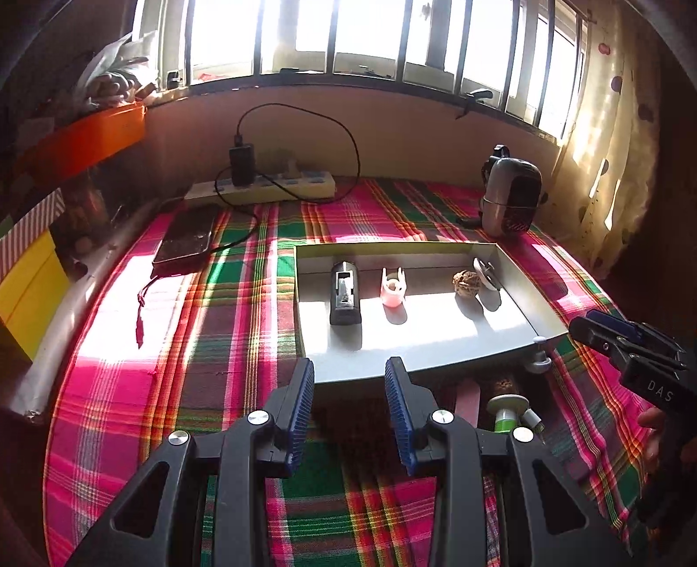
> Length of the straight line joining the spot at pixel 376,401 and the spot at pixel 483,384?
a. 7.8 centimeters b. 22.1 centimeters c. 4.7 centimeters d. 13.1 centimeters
a
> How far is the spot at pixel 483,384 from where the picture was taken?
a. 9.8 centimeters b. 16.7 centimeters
b
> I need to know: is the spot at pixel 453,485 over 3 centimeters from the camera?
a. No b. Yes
b
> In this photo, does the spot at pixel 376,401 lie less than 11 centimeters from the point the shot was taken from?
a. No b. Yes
a
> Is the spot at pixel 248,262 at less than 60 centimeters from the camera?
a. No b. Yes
b
